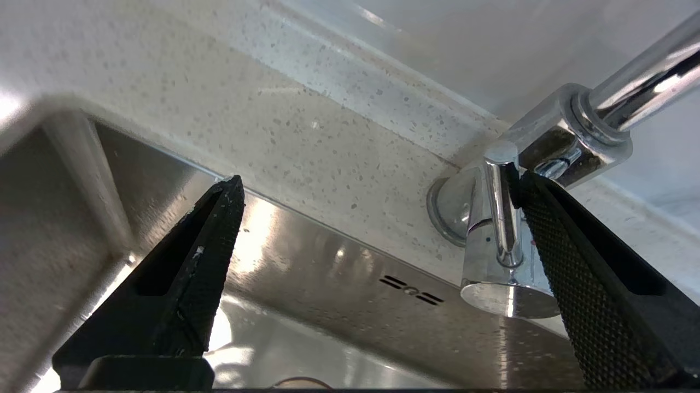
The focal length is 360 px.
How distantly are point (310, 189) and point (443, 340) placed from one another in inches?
8.34

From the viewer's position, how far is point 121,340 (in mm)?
63

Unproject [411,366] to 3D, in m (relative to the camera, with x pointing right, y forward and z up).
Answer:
(0.074, 0.431, -0.201)

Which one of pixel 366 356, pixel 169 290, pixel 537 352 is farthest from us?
pixel 366 356

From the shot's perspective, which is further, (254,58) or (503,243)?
(254,58)

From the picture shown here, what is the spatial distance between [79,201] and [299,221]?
0.182m

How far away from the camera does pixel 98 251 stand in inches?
13.38

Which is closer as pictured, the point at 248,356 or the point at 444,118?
the point at 444,118

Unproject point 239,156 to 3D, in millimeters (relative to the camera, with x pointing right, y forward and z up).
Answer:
(-67, 214, 27)

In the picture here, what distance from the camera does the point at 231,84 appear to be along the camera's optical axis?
0.233 metres

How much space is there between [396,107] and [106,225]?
11.21 inches

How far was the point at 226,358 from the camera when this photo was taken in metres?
0.370

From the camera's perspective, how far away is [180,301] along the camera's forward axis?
0.237 feet

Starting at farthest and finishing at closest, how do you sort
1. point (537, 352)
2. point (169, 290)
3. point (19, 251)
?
point (537, 352)
point (19, 251)
point (169, 290)

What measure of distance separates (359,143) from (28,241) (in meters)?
0.237

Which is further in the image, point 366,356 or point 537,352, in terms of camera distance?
point 366,356

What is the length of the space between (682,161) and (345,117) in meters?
0.247

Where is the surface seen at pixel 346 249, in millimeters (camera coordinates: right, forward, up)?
(-3, 245, -33)

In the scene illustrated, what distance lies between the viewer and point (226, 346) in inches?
14.74

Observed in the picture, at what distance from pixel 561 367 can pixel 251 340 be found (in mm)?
310

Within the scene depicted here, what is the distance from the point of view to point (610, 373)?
0.074 meters

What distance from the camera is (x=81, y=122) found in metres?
0.206

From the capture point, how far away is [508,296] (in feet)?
0.564
